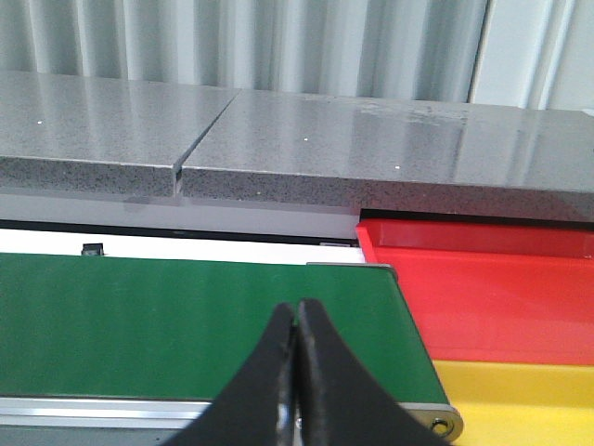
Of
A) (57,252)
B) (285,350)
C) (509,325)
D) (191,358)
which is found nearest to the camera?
(285,350)

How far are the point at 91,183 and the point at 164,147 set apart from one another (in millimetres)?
103

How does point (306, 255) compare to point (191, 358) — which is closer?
point (191, 358)

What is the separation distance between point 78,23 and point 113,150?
0.626m

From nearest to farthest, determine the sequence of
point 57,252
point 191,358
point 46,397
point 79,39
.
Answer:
point 46,397 < point 191,358 < point 57,252 < point 79,39

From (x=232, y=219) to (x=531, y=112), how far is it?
77.2cm

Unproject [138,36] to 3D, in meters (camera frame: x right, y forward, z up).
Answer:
(-0.359, 1.063, 0.404)

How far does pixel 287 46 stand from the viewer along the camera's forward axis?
3.467ft

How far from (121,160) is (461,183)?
396mm

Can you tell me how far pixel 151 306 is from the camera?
1.068ft

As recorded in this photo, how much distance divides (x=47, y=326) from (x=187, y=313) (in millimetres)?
88

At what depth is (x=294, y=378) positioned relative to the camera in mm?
87

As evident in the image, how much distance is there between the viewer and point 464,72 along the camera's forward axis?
1.053 meters

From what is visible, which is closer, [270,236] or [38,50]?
[270,236]

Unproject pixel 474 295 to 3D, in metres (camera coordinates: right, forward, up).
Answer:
(0.191, 0.487, -0.089)

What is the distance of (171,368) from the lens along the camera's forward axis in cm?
27.2

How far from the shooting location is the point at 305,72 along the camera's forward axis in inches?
42.79

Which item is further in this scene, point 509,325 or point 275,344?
point 509,325

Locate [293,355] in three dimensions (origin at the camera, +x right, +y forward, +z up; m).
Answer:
(0.000, 0.088, -0.027)

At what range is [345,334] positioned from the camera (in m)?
0.310

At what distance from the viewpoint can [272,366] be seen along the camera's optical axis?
0.269ft

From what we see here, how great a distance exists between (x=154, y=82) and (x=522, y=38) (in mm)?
835

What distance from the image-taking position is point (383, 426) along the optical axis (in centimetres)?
6.4
